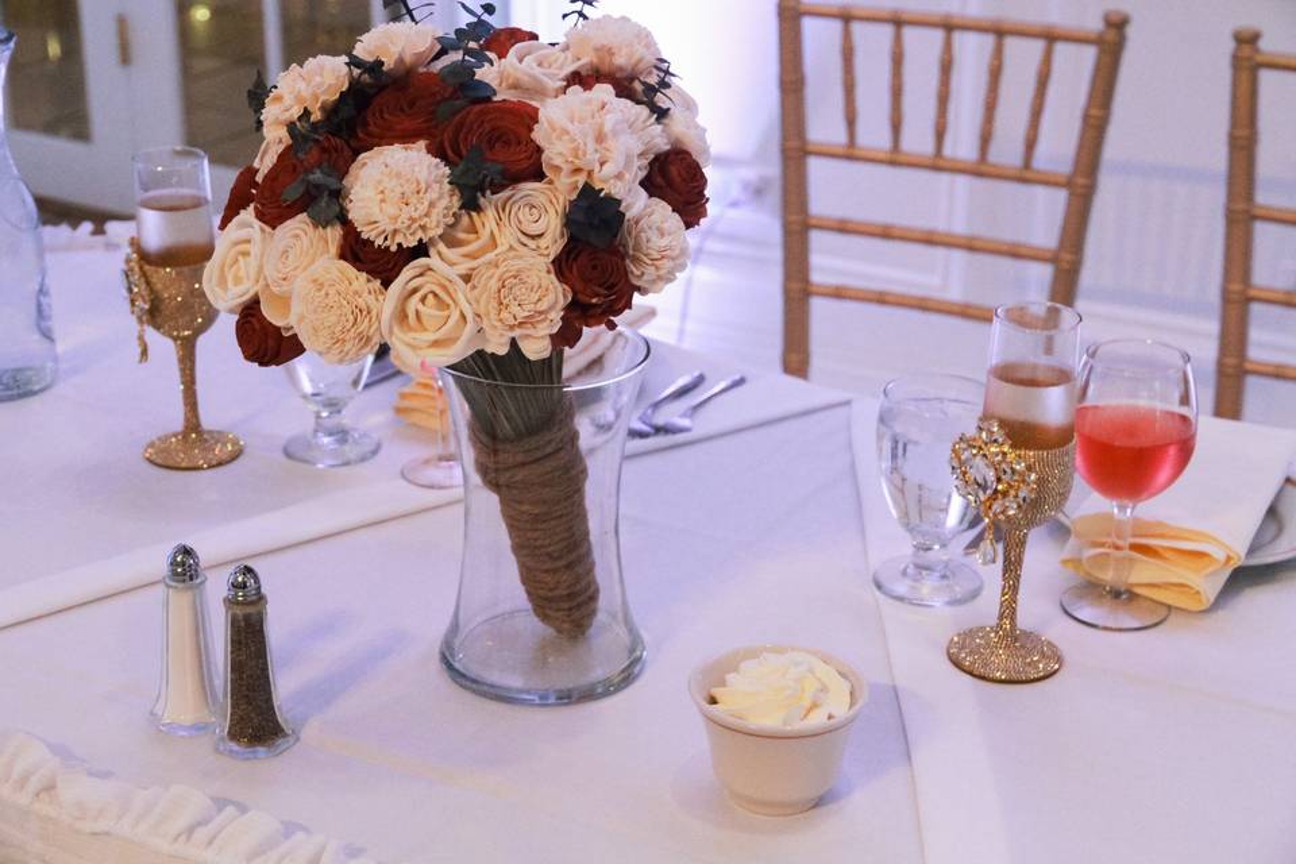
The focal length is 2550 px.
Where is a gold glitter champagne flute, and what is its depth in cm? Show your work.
Location: (1019, 473)
Opposite edges: (998, 681), (1038, 303)
Span in pixels = √((1038 - 998)² + (681 - 303)²) = 380 px
Actual span ≈ 21.1 cm
Distance = focal length · actual span / span in pixels = 2550 · 21.1 / 380 = 141.6 cm
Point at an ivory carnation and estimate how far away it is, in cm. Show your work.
Location: (597, 141)
Opposite edges: (533, 132), (666, 149)
Span in pixels = √((666 - 533)² + (149 - 132)²) = 134 px
Actual span ≈ 6.7 cm
Distance = focal length · actual span / span in pixels = 2550 · 6.7 / 134 = 127.5 cm
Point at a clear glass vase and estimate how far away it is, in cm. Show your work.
Location: (544, 537)
Opposite edges: (533, 702), (620, 330)
Span in pixels = √((620 - 533)² + (702 - 330)²) = 382 px
Actual span ≈ 21.0 cm
Distance = focal length · actual span / span in pixels = 2550 · 21.0 / 382 = 140.2 cm
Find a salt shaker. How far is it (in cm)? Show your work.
Location: (185, 650)
Opposite edges: (184, 544), (186, 735)
Span in pixels = √((186 - 184)² + (735 - 544)²) = 191 px
Actual span ≈ 10.2 cm
Distance = focal length · actual span / span in pixels = 2550 · 10.2 / 191 = 136.2 cm
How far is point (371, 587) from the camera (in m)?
1.531
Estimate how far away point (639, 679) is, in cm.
142.2
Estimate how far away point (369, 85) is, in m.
1.325
